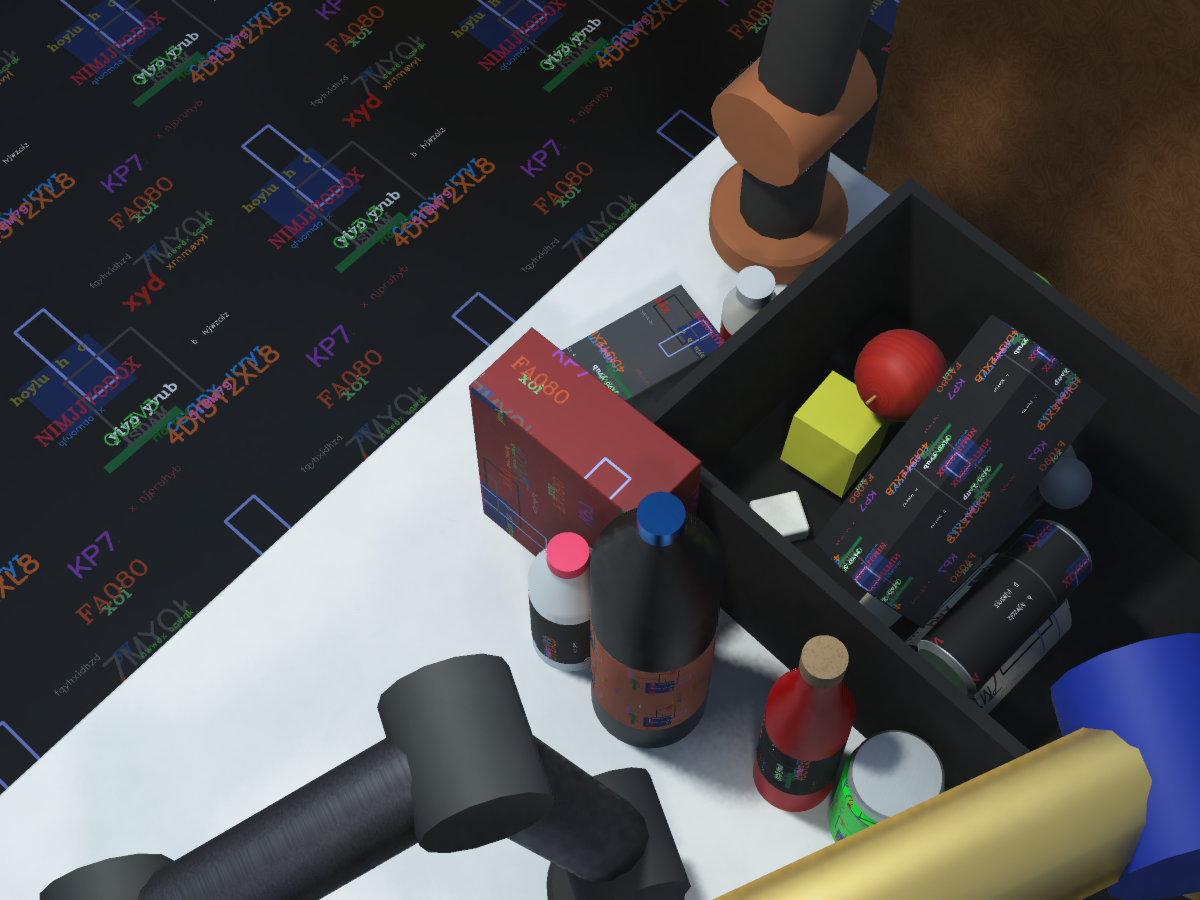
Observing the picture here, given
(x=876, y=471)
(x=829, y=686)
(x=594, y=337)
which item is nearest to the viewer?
(x=829, y=686)

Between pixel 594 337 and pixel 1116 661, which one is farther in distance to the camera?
pixel 594 337

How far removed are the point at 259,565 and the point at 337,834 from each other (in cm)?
53.5

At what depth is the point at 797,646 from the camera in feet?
4.793

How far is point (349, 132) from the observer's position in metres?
2.546

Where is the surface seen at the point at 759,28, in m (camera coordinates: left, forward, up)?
(-0.210, 2.624, 0.556)

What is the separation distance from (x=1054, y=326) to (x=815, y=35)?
0.283 m

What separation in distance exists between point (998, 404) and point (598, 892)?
0.415 meters

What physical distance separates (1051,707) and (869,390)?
27.5 cm

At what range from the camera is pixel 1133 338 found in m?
2.014

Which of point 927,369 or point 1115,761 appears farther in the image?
point 927,369

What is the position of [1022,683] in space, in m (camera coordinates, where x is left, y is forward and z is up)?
(-0.318, 1.499, -0.176)

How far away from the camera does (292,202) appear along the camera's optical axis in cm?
249.6

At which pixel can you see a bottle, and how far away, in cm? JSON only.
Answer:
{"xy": [561, 602], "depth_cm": 140.5}

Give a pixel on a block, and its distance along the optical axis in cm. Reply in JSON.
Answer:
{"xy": [834, 435], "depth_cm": 151.3}

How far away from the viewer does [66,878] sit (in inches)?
41.69

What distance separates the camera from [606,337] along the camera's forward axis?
5.092ft

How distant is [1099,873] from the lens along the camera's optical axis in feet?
2.865

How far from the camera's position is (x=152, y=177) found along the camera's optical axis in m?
2.513
